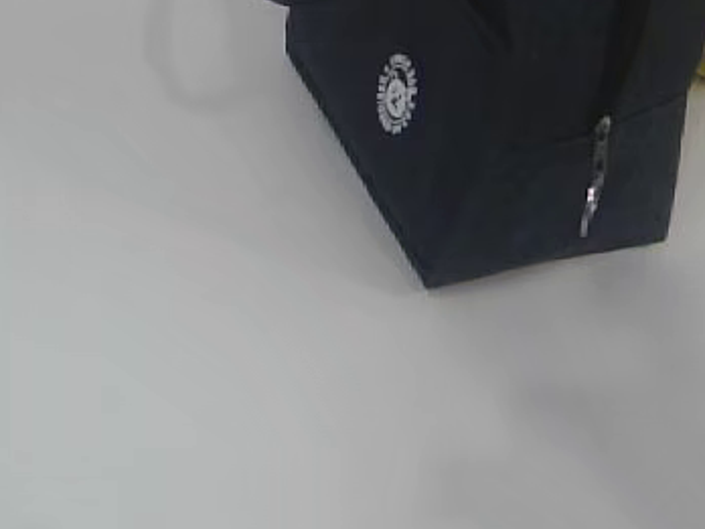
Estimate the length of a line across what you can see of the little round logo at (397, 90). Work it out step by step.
Real span: about 3.4 cm
Endpoints: (397, 53), (397, 132)
Span in the image = 132 - 53 = 79 px
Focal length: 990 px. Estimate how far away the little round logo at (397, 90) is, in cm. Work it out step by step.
Distance = focal length * real span / span in the image = 990 * 3.4 / 79 = 42.6 cm
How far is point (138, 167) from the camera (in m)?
0.528
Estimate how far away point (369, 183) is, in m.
0.498
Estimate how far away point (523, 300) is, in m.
0.450
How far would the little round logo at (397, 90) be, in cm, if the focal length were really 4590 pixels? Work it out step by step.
Distance = focal length * real span / span in the image = 4590 * 3.4 / 79 = 197.5 cm
